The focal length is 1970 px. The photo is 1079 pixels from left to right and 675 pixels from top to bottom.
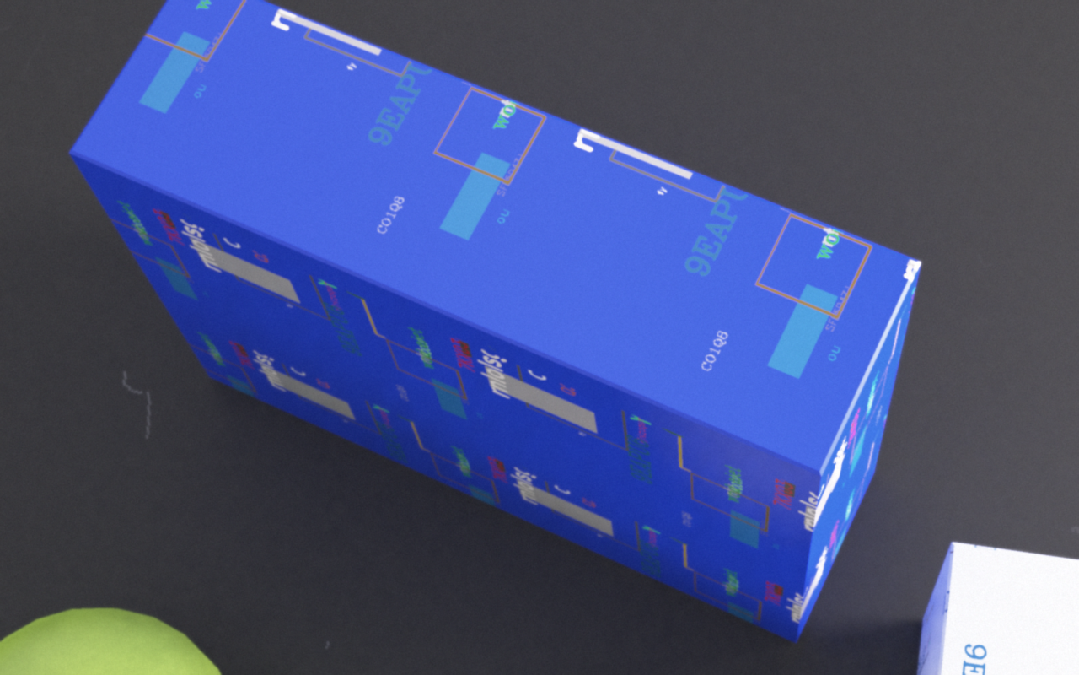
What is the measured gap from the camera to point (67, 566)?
2.014 feet

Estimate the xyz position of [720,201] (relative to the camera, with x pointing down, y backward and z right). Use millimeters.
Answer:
(-33, -475, 44)

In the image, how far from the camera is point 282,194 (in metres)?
0.49

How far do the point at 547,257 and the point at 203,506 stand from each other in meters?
0.19

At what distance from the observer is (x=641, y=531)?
0.56 m

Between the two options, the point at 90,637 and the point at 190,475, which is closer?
the point at 90,637

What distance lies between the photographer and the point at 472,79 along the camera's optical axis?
2.200ft

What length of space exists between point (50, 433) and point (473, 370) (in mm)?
195

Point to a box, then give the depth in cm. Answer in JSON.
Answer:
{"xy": [507, 299], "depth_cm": 46.9}

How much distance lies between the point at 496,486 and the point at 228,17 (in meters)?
0.16

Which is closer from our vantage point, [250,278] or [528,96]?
[250,278]

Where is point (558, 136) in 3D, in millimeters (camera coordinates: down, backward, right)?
(-49, -486, 5)

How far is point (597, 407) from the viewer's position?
0.48 meters

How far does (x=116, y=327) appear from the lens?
0.65 m

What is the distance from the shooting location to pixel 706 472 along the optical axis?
0.48 meters

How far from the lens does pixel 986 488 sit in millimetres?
599

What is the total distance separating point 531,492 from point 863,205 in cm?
15.4
